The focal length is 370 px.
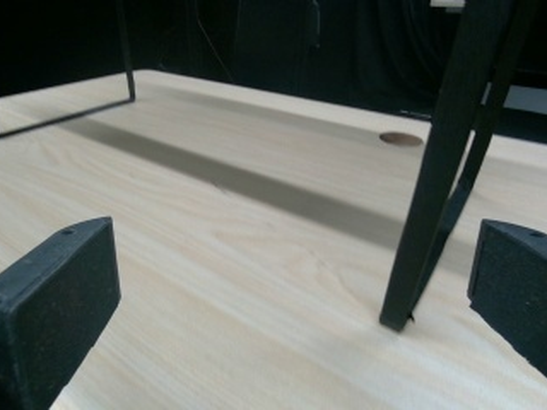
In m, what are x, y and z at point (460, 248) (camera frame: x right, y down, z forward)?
(0.084, 0.020, 0.170)

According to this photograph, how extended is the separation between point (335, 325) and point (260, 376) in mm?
33

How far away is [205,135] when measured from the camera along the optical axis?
28.2 centimetres

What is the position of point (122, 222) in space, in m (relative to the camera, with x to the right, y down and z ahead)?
(-0.072, 0.009, 0.175)

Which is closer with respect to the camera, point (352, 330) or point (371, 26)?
point (352, 330)

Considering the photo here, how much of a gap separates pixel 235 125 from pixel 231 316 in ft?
0.68

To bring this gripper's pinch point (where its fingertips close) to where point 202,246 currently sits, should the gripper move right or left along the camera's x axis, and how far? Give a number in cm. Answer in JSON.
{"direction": "left", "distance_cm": 3.5}

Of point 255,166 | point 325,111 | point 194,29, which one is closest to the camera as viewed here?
point 255,166

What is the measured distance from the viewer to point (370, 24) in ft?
5.17

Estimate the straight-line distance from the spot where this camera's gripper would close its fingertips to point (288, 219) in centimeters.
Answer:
7.1

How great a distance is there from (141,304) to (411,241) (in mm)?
93

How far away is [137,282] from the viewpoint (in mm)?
140

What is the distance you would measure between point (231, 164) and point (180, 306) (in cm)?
12.4

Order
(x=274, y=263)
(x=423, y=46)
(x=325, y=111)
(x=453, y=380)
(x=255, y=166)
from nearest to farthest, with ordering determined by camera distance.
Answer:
(x=453, y=380), (x=274, y=263), (x=255, y=166), (x=325, y=111), (x=423, y=46)

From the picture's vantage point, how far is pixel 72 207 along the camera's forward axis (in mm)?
185

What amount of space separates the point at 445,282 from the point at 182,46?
1428 millimetres

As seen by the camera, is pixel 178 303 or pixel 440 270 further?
pixel 440 270

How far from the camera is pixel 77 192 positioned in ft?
0.65

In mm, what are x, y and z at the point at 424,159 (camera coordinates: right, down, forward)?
(38, -11, 96)

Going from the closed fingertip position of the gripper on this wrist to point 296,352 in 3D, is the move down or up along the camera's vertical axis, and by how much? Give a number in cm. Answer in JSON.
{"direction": "down", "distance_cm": 4.0}

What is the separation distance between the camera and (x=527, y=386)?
110 mm

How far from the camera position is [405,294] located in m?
0.12

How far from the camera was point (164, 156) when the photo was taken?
0.810 ft

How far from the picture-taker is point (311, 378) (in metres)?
0.11

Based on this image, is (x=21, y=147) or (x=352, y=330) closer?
(x=352, y=330)

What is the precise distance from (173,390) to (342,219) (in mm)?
113

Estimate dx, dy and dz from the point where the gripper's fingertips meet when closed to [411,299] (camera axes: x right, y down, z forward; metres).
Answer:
(0.038, 0.023, 0.004)
